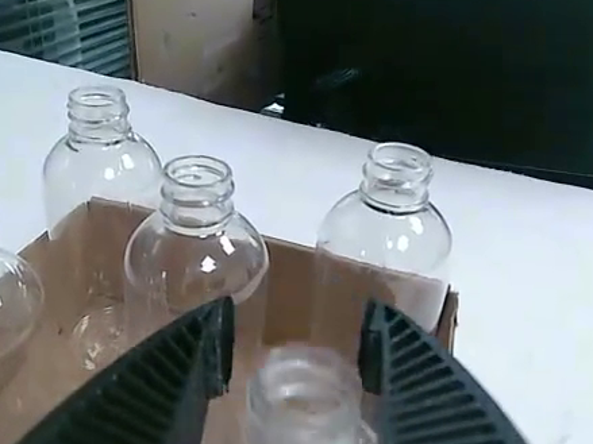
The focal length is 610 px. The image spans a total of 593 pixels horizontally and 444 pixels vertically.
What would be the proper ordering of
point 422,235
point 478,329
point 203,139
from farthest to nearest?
point 203,139, point 478,329, point 422,235

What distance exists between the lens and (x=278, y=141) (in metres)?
0.444

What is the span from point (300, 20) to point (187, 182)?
484 mm

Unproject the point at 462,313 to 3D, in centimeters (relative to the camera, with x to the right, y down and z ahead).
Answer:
(8.4, 4.6, 31.2)

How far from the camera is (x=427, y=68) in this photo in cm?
57.8

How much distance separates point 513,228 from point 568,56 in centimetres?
22.8

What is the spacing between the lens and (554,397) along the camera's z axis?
0.272 m

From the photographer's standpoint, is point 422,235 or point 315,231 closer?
point 422,235

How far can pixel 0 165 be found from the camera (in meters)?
0.368

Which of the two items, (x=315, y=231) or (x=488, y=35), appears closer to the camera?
(x=315, y=231)

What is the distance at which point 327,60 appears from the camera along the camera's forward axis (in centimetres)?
61.5

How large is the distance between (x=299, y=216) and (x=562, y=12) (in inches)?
12.28

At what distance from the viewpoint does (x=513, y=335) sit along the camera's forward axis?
30.3cm

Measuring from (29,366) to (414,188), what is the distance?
174 millimetres

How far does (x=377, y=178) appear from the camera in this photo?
17.6 cm

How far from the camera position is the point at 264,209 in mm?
367

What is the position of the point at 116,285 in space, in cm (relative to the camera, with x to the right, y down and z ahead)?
(-7.9, 2.8, 26.5)

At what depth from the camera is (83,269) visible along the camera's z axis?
0.861ft

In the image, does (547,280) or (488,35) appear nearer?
(547,280)

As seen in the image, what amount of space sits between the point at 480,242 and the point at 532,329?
7.3 centimetres

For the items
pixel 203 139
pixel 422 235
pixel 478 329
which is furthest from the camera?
pixel 203 139

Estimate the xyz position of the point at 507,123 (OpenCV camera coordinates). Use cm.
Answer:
(19.7, -9.2, 57.9)

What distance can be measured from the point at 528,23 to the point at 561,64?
0.046m
